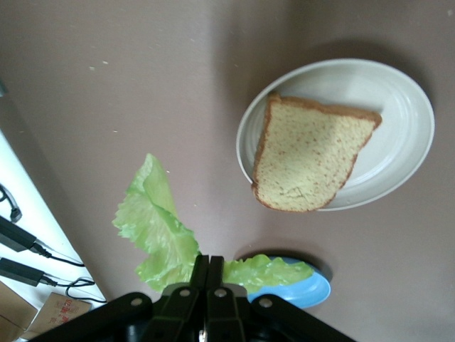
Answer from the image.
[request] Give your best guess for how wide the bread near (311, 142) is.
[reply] 105 millimeters
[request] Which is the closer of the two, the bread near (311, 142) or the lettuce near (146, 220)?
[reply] The lettuce
